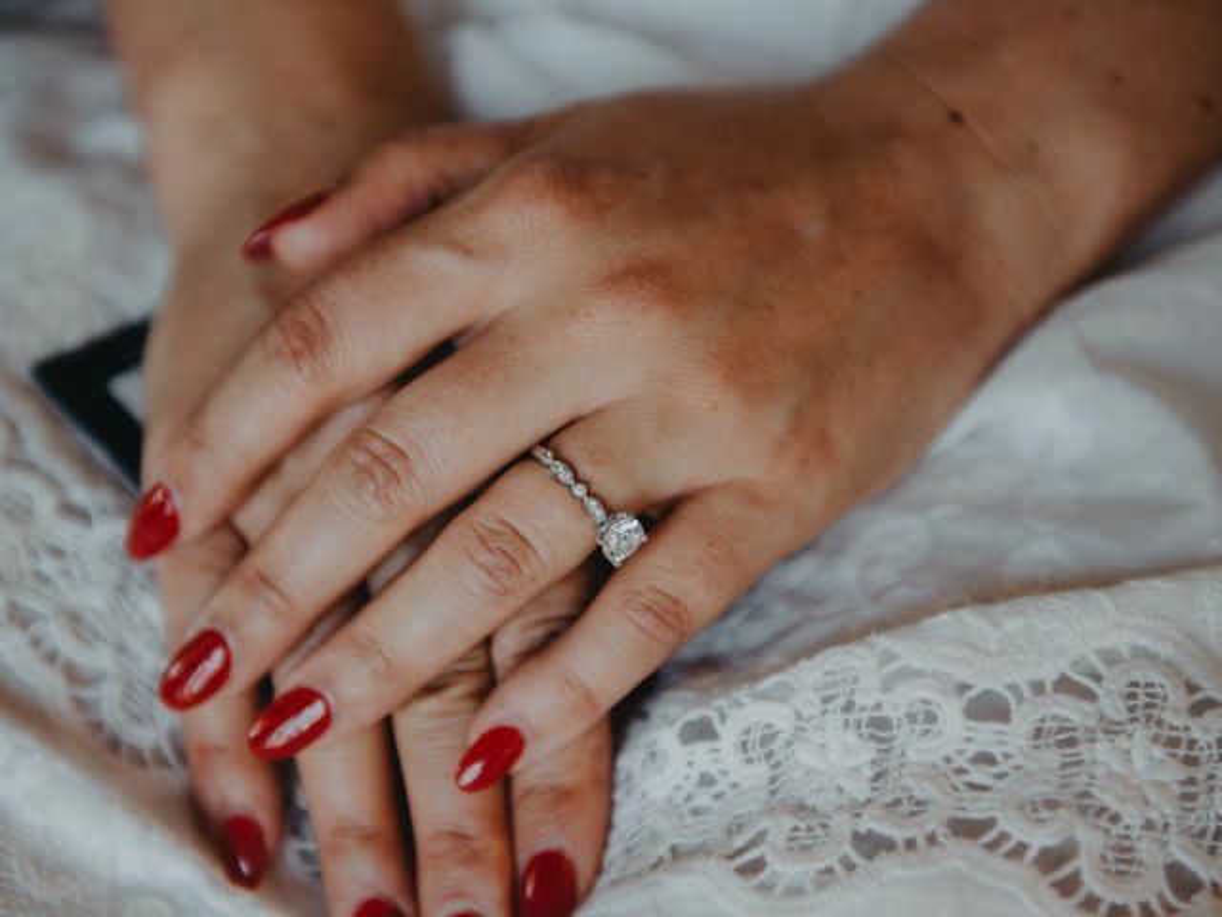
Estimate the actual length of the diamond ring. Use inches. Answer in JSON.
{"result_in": 0.9}
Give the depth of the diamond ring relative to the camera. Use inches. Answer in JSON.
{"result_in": 10.5}
